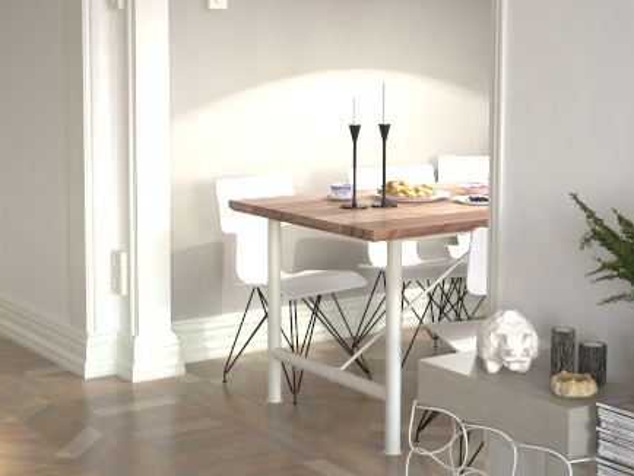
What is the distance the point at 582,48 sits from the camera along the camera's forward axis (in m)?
3.05

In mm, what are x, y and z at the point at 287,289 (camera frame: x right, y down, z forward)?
(-111, 189, 4776)

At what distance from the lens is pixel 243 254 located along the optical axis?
5089 millimetres

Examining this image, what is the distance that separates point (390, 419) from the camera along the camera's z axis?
4.22 meters

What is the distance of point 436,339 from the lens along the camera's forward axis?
222 inches

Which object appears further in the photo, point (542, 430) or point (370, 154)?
point (370, 154)

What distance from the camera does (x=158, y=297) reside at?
16.7ft

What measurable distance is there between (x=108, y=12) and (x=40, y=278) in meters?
1.22

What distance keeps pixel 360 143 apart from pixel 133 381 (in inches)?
59.6

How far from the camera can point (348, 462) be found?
416 centimetres

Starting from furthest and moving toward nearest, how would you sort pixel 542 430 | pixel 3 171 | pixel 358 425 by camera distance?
pixel 3 171, pixel 358 425, pixel 542 430

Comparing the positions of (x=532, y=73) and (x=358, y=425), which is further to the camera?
(x=358, y=425)

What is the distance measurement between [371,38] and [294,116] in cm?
53

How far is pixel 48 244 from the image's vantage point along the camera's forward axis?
536 centimetres

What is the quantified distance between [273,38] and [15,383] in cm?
176

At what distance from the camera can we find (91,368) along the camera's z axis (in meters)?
5.09

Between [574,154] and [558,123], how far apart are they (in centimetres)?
9

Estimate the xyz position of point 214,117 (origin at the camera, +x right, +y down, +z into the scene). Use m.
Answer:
(-0.42, -0.50, 5.30)

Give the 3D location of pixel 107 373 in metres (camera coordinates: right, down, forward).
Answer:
(-0.83, 0.53, 5.12)

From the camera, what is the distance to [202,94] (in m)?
5.25

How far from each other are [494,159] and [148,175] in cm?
201

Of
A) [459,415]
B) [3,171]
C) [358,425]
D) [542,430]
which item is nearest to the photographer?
[542,430]

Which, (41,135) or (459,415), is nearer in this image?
(459,415)
